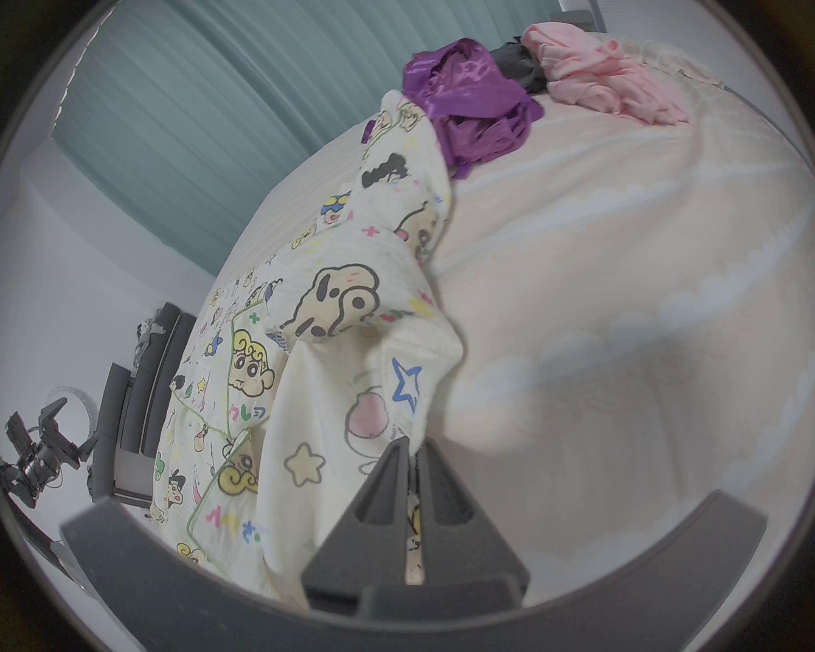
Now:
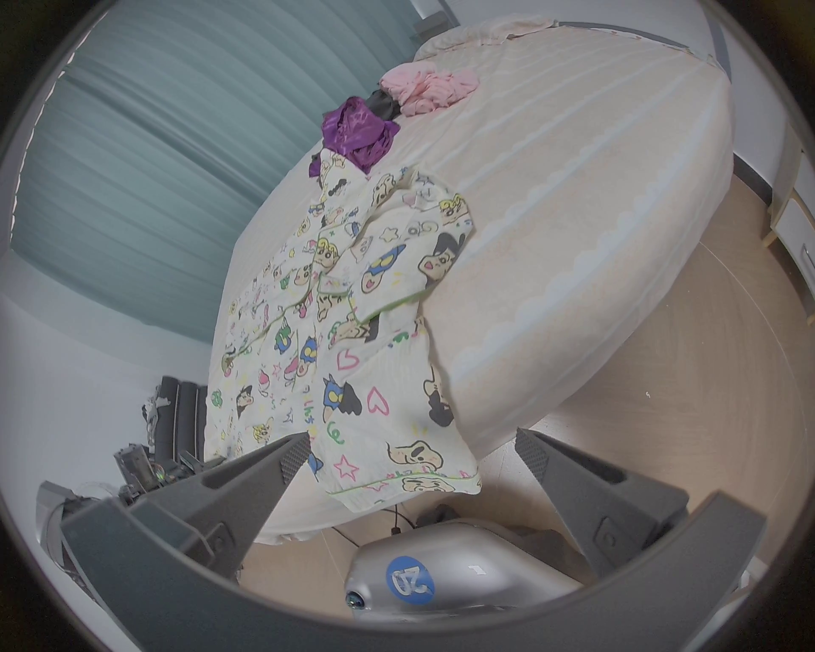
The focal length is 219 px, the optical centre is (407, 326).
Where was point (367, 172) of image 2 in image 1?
[460, 175]
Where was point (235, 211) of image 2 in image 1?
[284, 153]
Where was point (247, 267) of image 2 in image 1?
[252, 239]
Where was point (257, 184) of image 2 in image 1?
[316, 129]
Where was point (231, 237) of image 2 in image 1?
[272, 180]
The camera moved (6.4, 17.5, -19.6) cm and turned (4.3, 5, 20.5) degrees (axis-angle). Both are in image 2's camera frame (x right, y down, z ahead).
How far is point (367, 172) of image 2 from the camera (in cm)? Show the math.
Same point in image 1: (460, 175)
Lens distortion: too large to triangulate
Depth ≈ 36.7 cm
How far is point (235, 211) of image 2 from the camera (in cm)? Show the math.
Same point in image 1: (284, 153)
Lens distortion: too large to triangulate
Depth ≈ 119.1 cm
